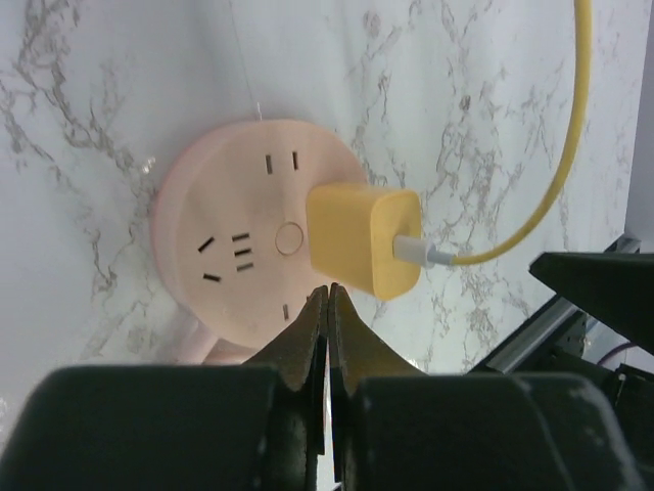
pixel x=189, y=303 z distance from camera ... 152 mm.
pixel x=26, y=229 z distance from camera ... 139 mm.
deeper object, pixel x=40, y=267 vs pixel x=409, y=124 ... Pixel x=409, y=124.
